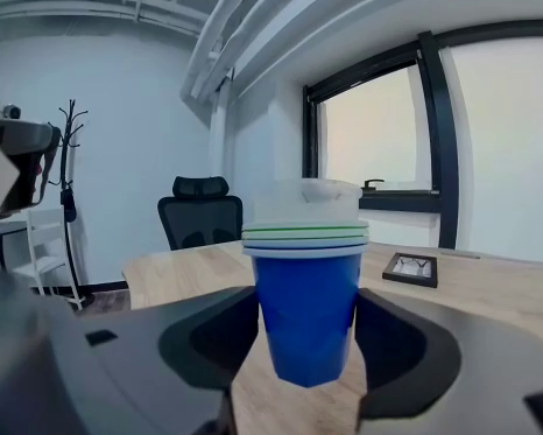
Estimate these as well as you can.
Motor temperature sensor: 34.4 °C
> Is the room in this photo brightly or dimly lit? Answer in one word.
Brightly
> Tell me which of the blue cup at pixel <308, 306> and the spot at <185, 103> is more distant from the lens. Use a full sentence.
Seen from the camera, of the blue cup at pixel <308, 306> and the spot at <185, 103> the further one is the spot at <185, 103>.
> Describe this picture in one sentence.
A gripper holds a stack of cups over a light wooden table in a white-walled room with a black office chair, a coat rack and a dark-framed window.
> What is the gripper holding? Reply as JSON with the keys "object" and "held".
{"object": "stack of cups", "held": true}
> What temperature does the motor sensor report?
The motor temperature sensor reads 34.4 °C.
